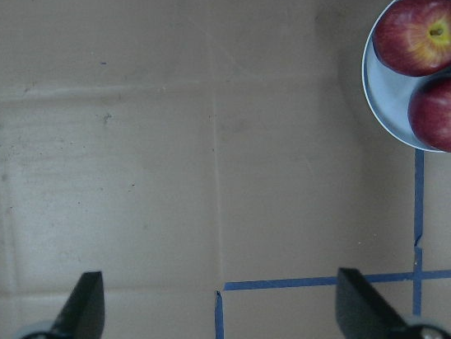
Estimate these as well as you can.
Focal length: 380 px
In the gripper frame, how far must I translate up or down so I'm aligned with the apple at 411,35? In the wrist camera image, the vertical offset of the apple at 411,35 from the gripper's pointing line is 5.2 inches up.
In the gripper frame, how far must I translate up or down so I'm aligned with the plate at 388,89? In the wrist camera image, the vertical offset of the plate from the gripper's pointing line is 3.3 inches up.
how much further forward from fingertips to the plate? Only counting the approach direction, the plate is forward of the fingertip plane by 10.6 inches.
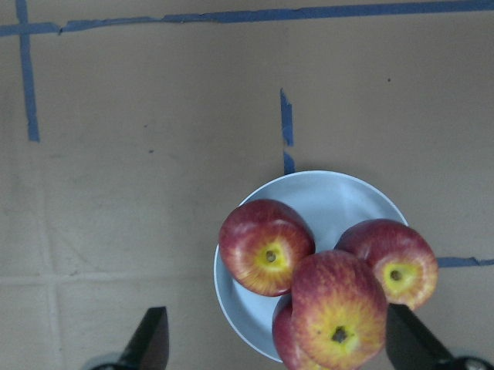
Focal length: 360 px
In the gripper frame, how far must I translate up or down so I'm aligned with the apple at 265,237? In the wrist camera image, the vertical offset of the apple at 265,237 from the gripper's pointing line is 0.3 inches up.
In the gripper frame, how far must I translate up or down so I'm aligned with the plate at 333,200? In the wrist camera image, the vertical offset of the plate from the gripper's pointing line is 0.9 inches up.
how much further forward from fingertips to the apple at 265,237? Only counting the approach direction, the apple at 265,237 is forward of the fingertip plane by 4.2 inches.
